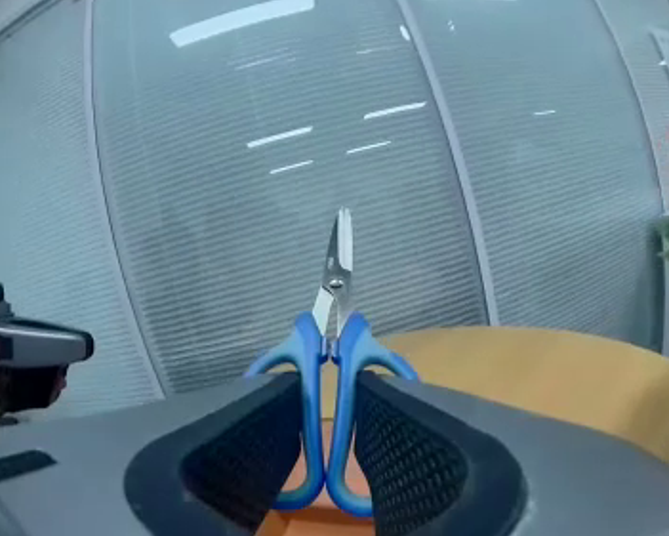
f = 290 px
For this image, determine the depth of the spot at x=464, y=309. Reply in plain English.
The camera is 872 millimeters from the spot at x=464, y=309.

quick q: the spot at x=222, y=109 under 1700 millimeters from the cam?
yes

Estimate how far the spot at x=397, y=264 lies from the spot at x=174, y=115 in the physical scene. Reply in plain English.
Straight line: 817 millimeters.

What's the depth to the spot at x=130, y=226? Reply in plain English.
It's about 771 millimeters away.

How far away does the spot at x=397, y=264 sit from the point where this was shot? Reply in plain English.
Close to 839 millimeters.

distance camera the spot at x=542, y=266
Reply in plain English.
The depth is 867 millimeters.

